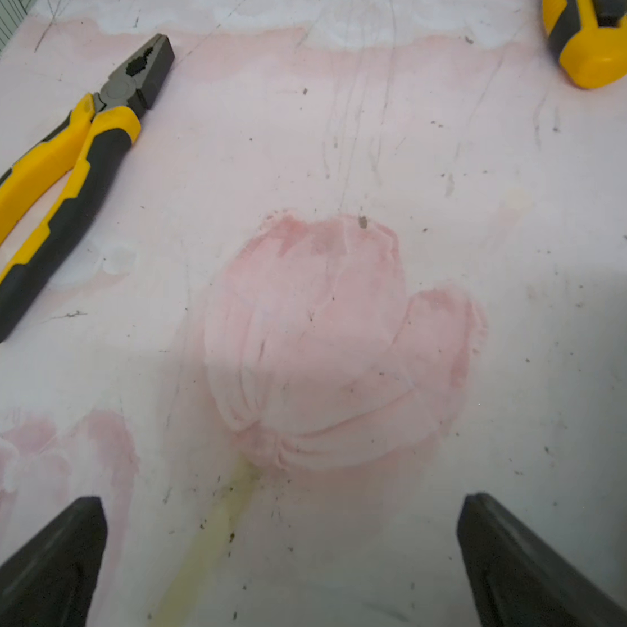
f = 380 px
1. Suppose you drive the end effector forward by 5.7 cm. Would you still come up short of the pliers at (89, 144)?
Yep.
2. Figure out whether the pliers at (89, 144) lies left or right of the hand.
Easy: left.
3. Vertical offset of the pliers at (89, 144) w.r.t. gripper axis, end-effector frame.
Estimate: 6.9 cm up.
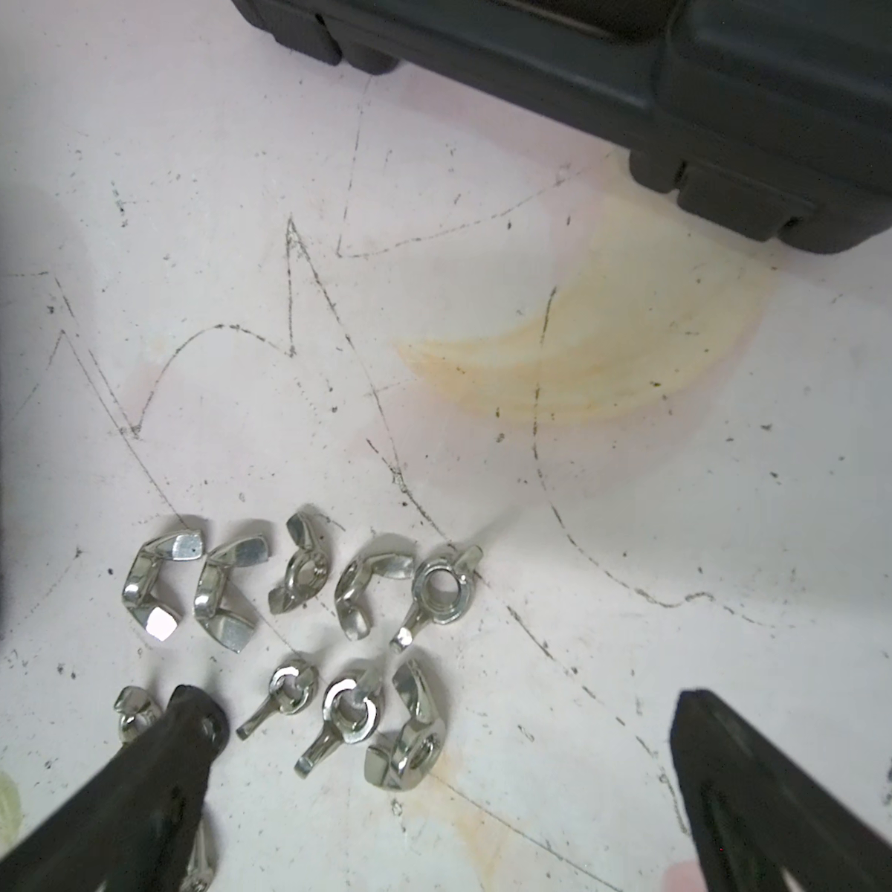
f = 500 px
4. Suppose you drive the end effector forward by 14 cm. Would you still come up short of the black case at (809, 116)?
Nope.
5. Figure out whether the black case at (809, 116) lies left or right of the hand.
Easy: right.
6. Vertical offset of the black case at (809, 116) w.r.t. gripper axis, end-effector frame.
Estimate: 9.7 cm up.
